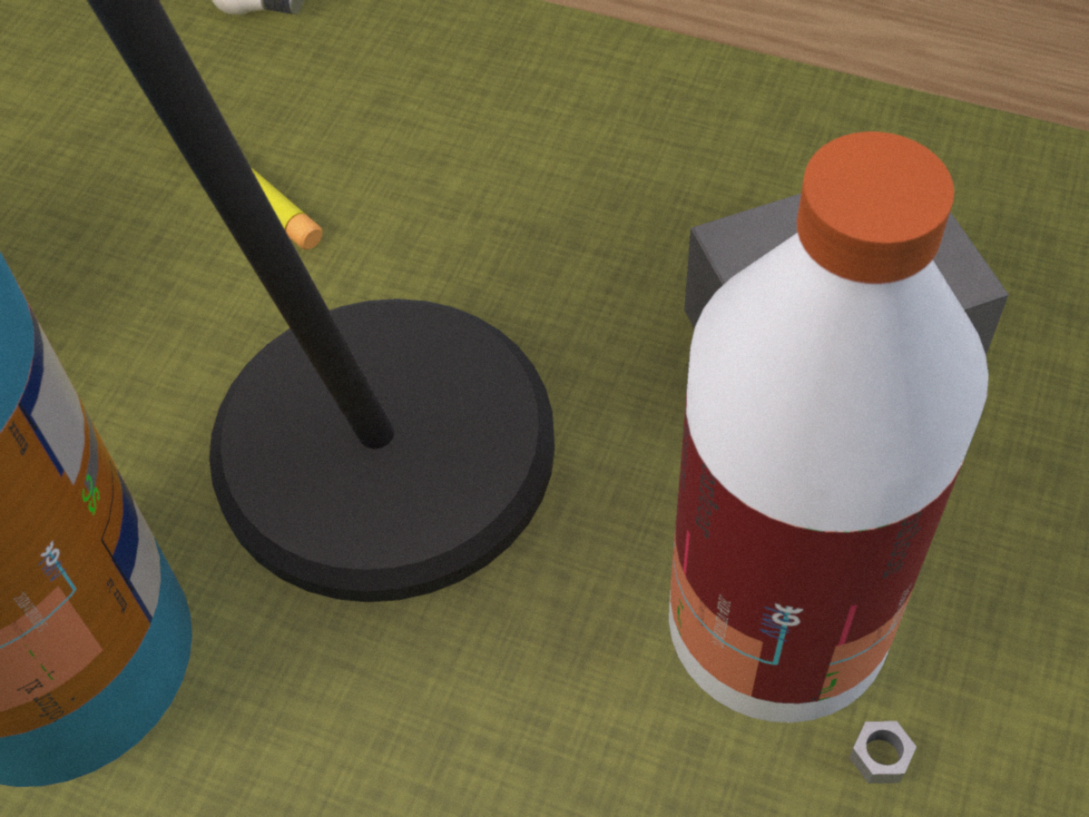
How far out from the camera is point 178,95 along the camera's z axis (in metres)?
0.297

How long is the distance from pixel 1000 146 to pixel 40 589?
396 mm

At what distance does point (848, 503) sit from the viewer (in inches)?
13.01

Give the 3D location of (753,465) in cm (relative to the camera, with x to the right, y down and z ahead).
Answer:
(4.8, 1.3, 33.1)

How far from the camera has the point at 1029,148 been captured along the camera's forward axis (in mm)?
568

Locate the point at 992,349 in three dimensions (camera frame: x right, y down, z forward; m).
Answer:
(0.159, -0.021, 0.516)

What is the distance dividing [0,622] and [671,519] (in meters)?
0.215

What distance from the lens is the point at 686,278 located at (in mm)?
538

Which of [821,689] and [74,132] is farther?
[74,132]

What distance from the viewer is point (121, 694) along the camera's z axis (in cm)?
42.2

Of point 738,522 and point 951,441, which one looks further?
point 738,522

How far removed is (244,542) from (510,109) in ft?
0.723

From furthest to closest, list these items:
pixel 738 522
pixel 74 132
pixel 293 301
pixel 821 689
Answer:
pixel 74 132 → pixel 821 689 → pixel 293 301 → pixel 738 522

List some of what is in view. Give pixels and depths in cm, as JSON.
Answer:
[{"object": "bottle", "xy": [822, 438], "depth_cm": 32.0}]

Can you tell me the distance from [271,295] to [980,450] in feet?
0.821

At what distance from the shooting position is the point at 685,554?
402mm

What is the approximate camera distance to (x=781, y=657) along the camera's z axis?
1.323 ft

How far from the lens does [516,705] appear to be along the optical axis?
17.63 inches
